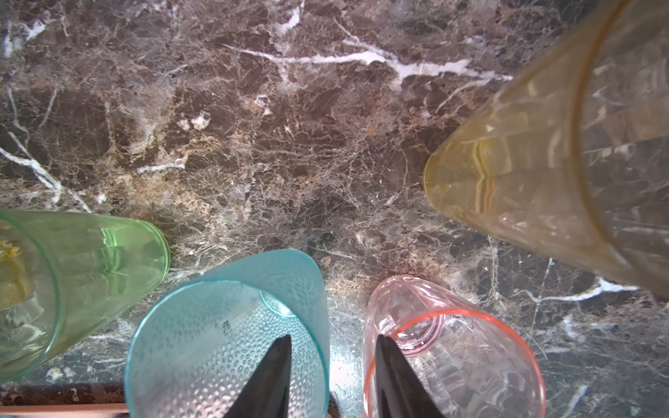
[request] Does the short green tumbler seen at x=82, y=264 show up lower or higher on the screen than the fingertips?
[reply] higher
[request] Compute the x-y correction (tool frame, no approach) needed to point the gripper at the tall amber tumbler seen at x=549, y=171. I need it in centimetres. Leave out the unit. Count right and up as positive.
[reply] [5.9, 6.9]
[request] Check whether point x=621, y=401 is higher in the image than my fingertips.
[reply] no
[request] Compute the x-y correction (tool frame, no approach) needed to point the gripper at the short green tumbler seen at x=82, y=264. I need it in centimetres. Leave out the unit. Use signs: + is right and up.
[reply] [-13.6, 0.7]
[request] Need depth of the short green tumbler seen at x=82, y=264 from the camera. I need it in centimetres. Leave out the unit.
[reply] 12.9
